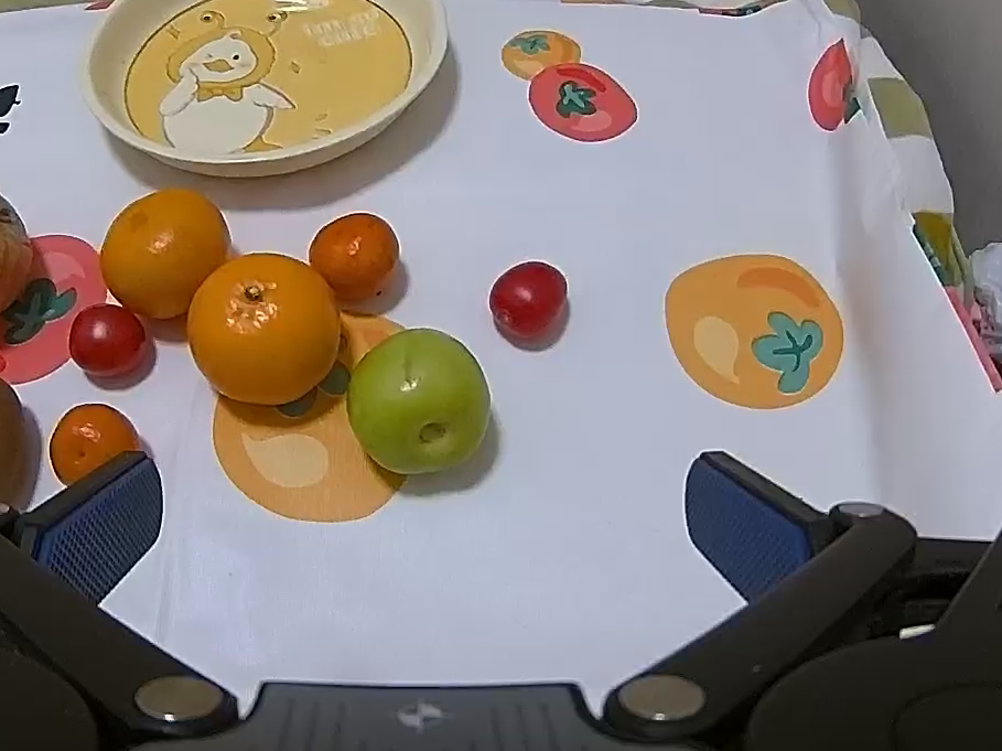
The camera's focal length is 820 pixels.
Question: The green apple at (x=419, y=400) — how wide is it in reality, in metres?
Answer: Approximately 0.051 metres.

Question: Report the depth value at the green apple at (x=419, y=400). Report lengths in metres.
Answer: Approximately 0.283 metres.

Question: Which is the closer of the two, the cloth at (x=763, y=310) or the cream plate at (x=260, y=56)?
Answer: The cloth.

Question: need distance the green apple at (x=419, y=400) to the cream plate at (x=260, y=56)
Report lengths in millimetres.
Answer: Approximately 251 millimetres.

